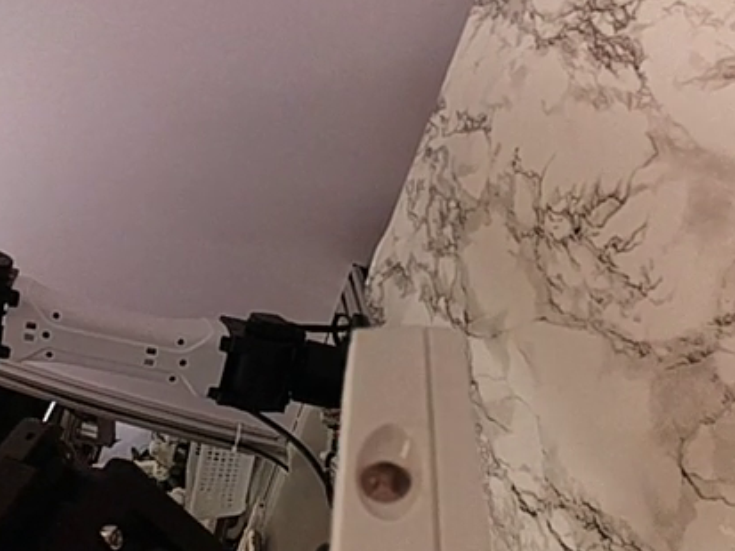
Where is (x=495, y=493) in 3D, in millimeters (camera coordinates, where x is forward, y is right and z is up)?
(321, 70, -121)

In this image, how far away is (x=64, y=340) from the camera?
461mm

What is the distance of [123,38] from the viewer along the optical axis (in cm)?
63.6

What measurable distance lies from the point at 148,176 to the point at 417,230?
13.42 inches

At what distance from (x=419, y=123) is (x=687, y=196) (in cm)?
50.8

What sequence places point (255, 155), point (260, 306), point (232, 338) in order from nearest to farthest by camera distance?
1. point (232, 338)
2. point (255, 155)
3. point (260, 306)

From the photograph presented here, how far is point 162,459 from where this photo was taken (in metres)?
1.300

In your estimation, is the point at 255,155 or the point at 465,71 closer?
the point at 465,71

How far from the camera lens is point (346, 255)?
0.766 meters

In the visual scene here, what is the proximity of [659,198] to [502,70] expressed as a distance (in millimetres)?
264

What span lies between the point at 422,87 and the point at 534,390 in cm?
48.2

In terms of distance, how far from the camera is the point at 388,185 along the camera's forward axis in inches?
29.21

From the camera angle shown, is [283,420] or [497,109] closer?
[497,109]

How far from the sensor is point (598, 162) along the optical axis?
312 millimetres

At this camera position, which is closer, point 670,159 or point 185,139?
point 670,159

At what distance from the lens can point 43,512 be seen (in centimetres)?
14.4

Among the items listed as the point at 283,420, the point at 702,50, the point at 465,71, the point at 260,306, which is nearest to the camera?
the point at 702,50

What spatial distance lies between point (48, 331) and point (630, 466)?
431 mm

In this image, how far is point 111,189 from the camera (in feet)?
2.287

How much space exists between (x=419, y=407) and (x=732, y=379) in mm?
177

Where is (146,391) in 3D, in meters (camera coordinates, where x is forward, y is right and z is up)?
(0.817, -0.310, -0.165)

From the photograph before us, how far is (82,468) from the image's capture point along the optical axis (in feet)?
0.522

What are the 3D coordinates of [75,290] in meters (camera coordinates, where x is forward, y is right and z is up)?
(0.736, -0.378, -0.022)
